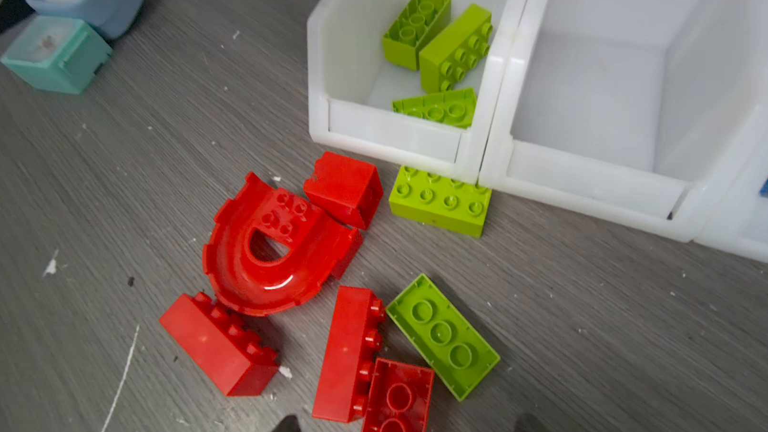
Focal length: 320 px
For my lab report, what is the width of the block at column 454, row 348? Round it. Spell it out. three centimetres
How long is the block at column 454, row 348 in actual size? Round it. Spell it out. six centimetres
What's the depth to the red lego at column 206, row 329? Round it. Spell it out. eighteen centimetres
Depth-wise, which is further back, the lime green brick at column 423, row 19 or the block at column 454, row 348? the lime green brick
